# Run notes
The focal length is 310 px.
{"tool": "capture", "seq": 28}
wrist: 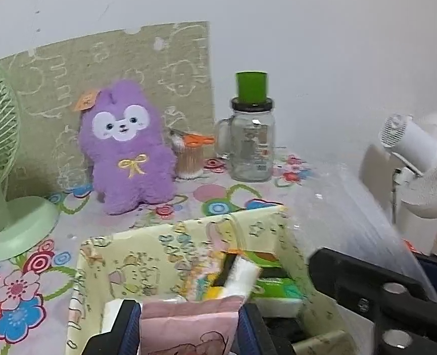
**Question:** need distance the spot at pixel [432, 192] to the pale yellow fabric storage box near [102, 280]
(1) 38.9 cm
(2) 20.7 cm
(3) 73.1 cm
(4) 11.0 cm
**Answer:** 3

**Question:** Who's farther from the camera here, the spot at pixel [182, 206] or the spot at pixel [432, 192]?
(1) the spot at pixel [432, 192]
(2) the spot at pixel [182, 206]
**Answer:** 1

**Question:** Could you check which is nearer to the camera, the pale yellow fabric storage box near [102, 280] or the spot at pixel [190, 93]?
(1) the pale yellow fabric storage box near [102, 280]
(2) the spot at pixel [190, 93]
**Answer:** 1

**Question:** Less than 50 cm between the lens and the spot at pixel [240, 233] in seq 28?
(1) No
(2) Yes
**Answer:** 2

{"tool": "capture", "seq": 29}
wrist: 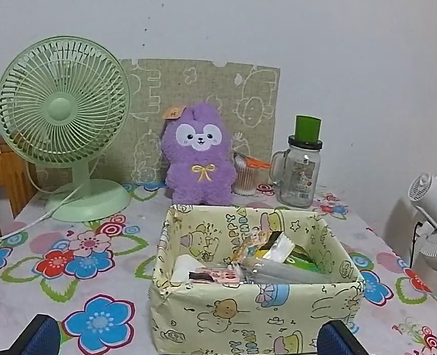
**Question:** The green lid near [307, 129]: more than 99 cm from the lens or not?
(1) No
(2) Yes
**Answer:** 1

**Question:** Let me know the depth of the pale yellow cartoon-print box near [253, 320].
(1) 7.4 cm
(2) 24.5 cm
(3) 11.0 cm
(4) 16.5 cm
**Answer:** 2

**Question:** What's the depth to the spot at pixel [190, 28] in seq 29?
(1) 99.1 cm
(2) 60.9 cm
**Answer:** 2

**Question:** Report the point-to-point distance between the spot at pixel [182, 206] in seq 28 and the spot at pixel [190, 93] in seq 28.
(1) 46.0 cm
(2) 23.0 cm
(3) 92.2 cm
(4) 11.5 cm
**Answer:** 2

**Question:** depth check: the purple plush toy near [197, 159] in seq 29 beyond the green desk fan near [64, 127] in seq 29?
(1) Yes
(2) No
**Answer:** 1

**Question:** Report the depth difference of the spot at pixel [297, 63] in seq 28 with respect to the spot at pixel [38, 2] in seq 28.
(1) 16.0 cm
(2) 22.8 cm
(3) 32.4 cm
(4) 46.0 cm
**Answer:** 2

